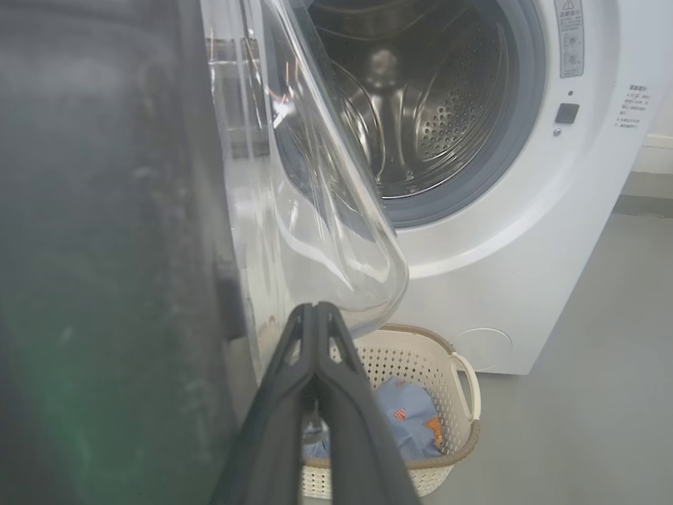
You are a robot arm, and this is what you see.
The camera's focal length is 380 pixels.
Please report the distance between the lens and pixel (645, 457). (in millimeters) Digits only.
570

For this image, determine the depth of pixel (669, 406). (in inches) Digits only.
25

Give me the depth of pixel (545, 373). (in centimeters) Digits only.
70

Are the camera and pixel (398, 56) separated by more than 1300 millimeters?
no

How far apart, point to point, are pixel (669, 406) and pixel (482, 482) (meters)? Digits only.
0.38

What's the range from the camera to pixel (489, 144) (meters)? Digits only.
0.47

